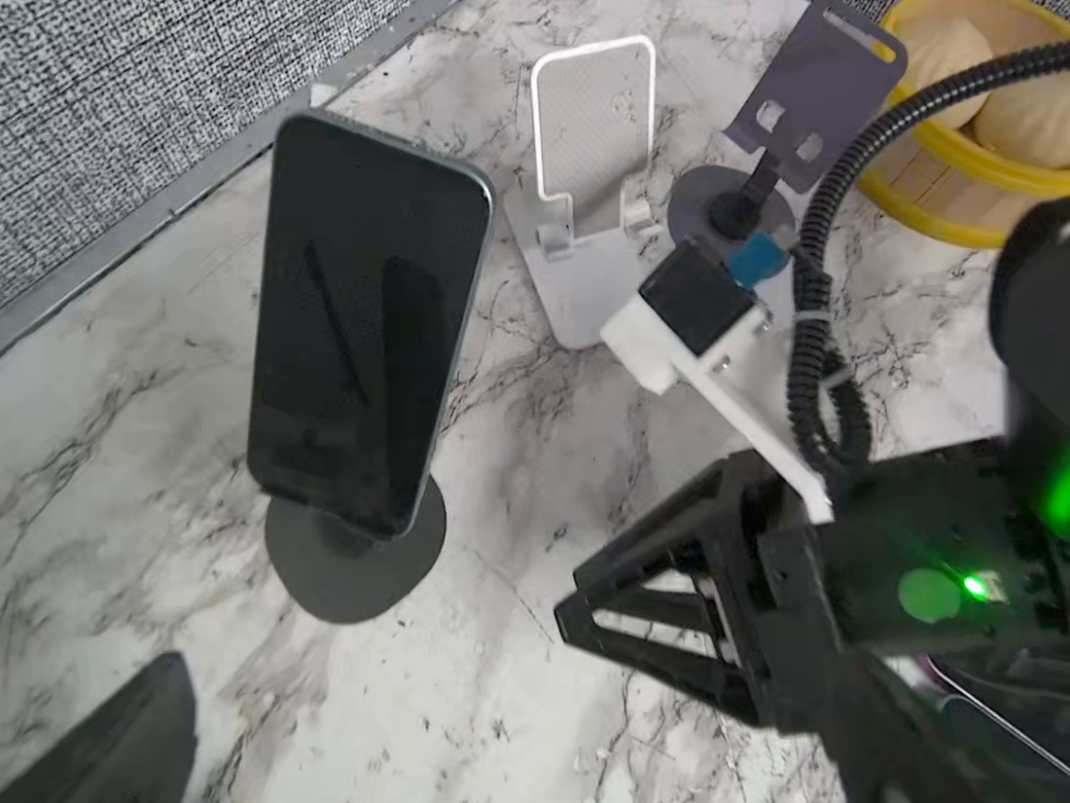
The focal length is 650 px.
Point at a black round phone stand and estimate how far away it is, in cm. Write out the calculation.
Pixel: (347, 576)
Endpoints: (273, 565), (443, 543)
Apparent size = √((443 - 273)² + (565 - 543)²) = 171 px
Real size ≈ 8.0 cm
Distance = focal length · real size / apparent size = 650 · 8.0 / 171 = 30.4 cm
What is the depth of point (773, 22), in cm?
51.5
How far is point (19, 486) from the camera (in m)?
0.316
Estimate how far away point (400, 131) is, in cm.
43.5
